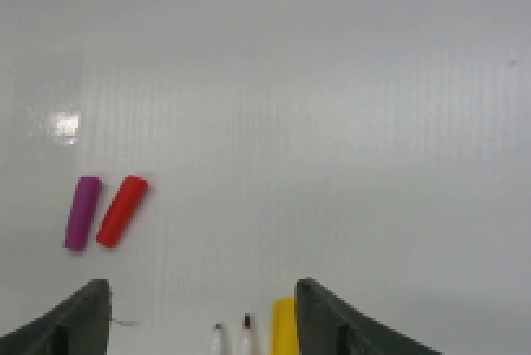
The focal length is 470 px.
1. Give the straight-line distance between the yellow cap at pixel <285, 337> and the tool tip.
9 cm
